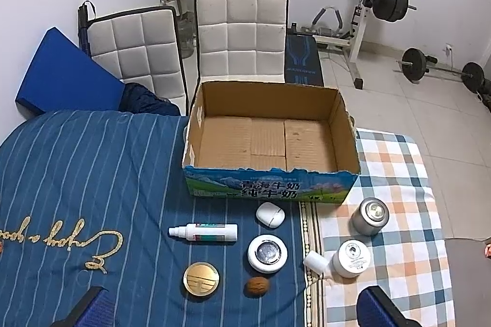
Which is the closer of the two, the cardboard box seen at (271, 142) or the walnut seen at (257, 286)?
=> walnut
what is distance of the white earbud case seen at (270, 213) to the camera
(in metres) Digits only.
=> 0.592
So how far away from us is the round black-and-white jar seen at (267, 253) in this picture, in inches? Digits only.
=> 21.4
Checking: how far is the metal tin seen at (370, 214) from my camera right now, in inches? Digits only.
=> 21.9
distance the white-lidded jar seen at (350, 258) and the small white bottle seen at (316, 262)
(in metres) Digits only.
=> 0.068
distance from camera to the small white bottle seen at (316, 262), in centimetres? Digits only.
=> 53.1
